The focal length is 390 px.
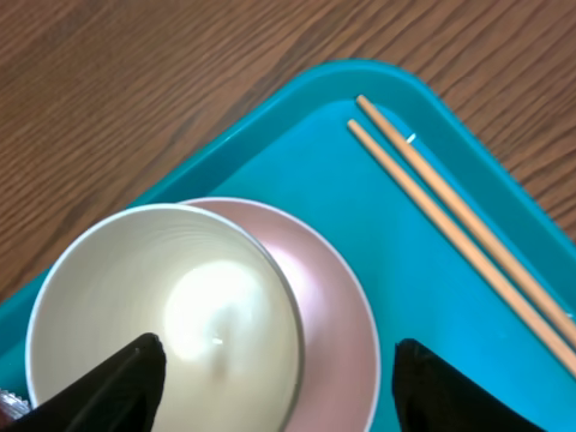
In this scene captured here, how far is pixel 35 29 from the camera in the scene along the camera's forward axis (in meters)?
0.223

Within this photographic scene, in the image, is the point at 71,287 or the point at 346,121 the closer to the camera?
the point at 71,287

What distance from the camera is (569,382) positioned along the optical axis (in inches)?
7.02

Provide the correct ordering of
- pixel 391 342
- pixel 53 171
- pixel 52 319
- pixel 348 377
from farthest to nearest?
pixel 53 171, pixel 391 342, pixel 348 377, pixel 52 319

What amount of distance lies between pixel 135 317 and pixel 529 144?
203 mm

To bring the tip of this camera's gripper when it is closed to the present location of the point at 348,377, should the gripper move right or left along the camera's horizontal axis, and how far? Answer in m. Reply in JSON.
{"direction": "right", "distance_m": 0.026}

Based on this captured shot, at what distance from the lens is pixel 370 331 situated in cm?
14.0

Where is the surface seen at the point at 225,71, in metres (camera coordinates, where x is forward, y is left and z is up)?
(0.213, 0.035, 0.079)

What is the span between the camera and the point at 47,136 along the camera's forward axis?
0.213 m

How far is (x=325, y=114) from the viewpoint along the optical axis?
0.202m

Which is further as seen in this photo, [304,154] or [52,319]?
[304,154]

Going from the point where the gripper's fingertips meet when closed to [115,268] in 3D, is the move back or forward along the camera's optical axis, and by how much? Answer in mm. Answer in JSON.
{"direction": "forward", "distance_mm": 35}

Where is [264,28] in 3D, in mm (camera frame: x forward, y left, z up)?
(215, 13, 104)

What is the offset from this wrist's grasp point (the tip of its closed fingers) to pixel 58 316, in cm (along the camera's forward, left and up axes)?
(1.9, 6.6, 0.4)

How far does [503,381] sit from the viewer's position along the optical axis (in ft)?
0.591

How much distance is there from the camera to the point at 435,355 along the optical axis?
83 mm

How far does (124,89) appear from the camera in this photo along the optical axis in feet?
0.704

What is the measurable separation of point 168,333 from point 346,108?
0.137 m

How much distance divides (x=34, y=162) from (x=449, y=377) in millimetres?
228

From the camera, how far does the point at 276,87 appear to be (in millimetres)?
210

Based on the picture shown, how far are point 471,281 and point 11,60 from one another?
278 mm

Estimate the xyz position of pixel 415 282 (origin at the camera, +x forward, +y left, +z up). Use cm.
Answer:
(18.9, -6.2, -3.2)

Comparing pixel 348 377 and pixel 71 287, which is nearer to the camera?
pixel 71 287

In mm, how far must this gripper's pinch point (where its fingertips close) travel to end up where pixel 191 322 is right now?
80

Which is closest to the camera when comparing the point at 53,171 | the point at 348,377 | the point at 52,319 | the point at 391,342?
the point at 52,319

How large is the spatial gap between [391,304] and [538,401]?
0.078 meters

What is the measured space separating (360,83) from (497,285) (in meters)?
0.117
